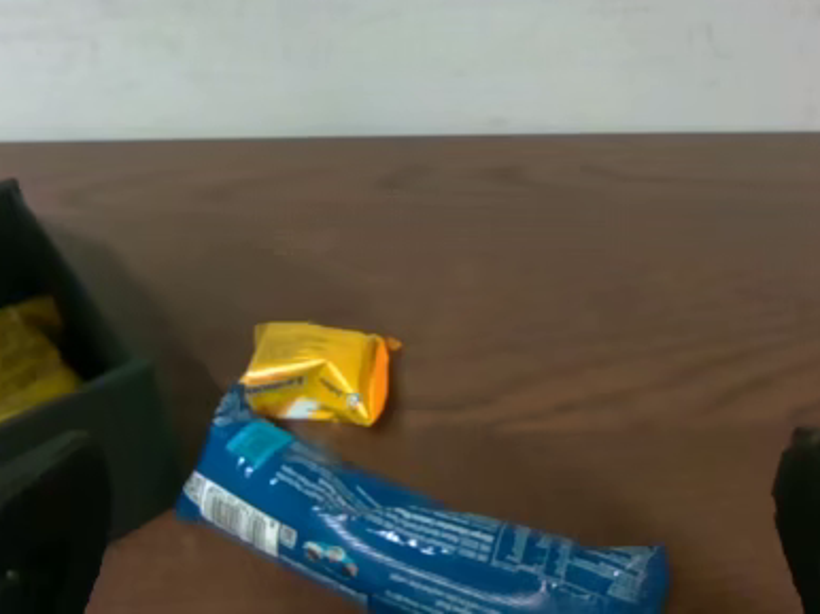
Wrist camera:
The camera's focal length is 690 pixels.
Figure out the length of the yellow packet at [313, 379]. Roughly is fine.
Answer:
6 centimeters.
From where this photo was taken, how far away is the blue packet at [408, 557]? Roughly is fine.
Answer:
22 centimeters.
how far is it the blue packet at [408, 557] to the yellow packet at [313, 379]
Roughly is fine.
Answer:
10 centimeters.
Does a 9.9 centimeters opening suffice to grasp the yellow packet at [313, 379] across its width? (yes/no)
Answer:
Yes.
